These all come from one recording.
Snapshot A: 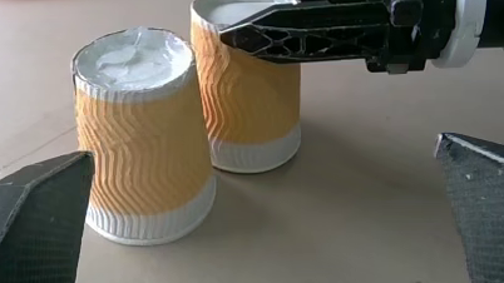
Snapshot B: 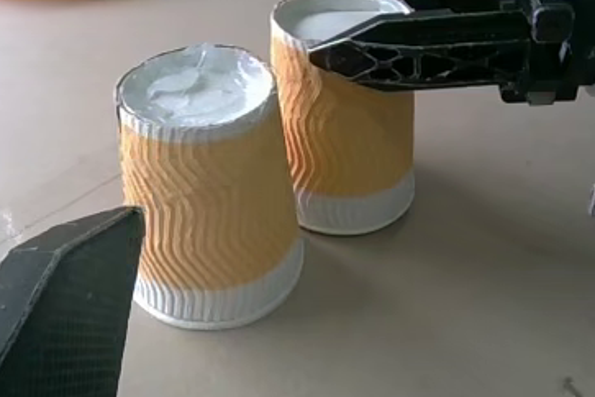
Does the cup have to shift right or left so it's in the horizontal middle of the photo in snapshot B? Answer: right
